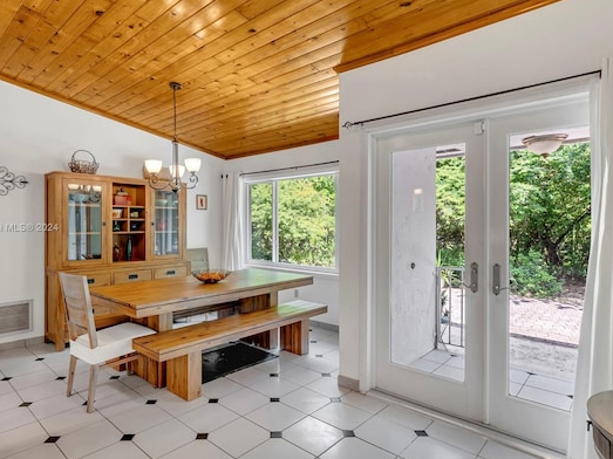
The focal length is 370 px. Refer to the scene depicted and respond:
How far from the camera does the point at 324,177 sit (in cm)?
494

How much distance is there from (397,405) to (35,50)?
4106mm

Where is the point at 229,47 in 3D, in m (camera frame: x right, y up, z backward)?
(-0.59, 1.37, -2.73)

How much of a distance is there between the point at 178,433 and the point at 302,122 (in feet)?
10.4

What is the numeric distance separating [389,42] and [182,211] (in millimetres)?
3351

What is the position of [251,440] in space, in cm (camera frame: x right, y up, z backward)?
(-34, -129, -224)

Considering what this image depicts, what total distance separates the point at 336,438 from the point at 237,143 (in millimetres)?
3866

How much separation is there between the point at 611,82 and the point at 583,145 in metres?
0.36

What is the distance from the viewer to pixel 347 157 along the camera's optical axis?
294 cm

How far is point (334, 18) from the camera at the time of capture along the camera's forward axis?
7.66 ft

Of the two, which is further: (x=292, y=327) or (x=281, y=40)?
(x=292, y=327)

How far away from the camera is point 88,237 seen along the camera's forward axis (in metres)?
4.00

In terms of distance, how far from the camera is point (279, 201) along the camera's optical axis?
539 cm

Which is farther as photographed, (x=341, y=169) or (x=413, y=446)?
(x=341, y=169)

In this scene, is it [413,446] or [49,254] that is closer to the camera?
[413,446]

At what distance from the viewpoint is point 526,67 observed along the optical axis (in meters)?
2.18

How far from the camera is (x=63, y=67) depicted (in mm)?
3269

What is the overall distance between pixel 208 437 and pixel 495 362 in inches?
72.8

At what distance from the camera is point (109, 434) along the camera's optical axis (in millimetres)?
2236

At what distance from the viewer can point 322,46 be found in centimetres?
266

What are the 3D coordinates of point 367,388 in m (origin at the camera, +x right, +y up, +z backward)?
(0.47, -1.23, -2.90)

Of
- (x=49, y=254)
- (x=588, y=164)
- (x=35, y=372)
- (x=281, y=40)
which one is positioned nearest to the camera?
(x=588, y=164)

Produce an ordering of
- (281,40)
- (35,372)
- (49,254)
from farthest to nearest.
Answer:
(49,254) > (35,372) > (281,40)
